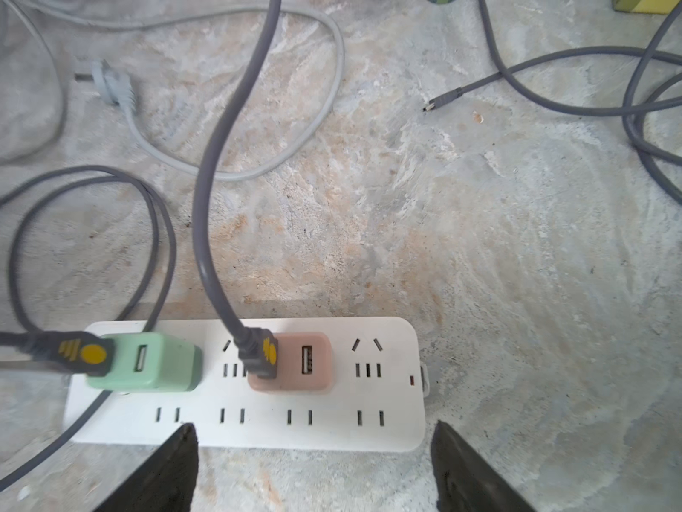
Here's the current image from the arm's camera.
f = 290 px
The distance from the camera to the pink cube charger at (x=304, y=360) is 13.8 centimeters.
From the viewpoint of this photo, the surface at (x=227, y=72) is 29.2 centimeters away.
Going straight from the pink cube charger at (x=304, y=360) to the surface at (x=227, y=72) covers 28.9 centimeters.
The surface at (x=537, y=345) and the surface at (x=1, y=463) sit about 40.1 centimeters from each other.
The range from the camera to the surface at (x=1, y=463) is 18.1 centimeters.
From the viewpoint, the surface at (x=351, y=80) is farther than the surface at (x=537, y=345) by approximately 7.5 centimeters.
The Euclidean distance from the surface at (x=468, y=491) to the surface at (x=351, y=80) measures 30.1 centimeters.
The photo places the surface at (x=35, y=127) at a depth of 27.4 centimeters.
